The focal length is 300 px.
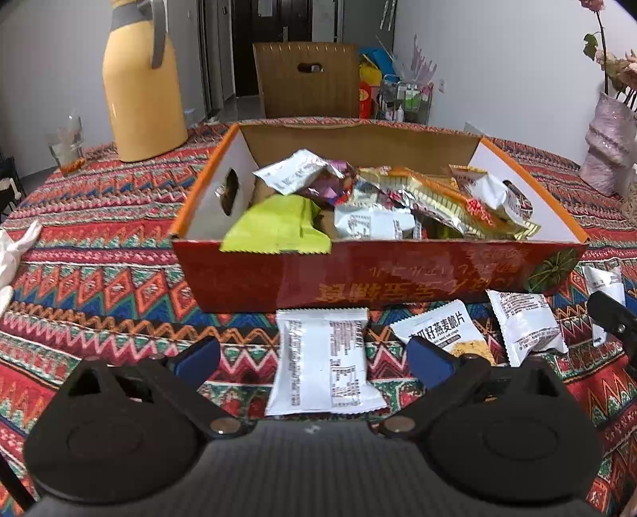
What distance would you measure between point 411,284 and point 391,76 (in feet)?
8.141

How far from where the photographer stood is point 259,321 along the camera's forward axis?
20.5cm

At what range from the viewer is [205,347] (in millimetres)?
120

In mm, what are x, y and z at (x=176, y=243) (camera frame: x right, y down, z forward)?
(-79, -13, 158)

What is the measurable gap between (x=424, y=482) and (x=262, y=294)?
0.162 metres

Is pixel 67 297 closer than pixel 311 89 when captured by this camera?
Yes

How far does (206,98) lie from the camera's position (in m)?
2.940

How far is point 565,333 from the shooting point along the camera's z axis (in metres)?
0.189

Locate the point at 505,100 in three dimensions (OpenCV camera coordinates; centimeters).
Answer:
(82.7, -71.6, 94.2)

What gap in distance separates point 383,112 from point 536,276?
2101mm

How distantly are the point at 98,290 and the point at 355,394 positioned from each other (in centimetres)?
23.3

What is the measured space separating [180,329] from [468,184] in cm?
25.4

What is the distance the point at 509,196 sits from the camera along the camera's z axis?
0.616ft

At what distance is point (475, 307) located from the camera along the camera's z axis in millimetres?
215

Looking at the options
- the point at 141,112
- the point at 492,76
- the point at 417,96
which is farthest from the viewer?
the point at 417,96

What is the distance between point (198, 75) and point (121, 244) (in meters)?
3.284

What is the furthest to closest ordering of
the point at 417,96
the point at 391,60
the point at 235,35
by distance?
1. the point at 235,35
2. the point at 391,60
3. the point at 417,96

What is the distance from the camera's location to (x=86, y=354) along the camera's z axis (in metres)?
0.172

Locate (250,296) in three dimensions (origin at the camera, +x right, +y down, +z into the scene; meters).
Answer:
(-0.042, 0.021, 0.194)

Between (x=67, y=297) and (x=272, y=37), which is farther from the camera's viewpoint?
(x=272, y=37)

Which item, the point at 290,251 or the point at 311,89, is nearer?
the point at 290,251

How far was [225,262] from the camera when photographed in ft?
0.548

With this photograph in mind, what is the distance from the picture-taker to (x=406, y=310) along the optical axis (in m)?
0.214
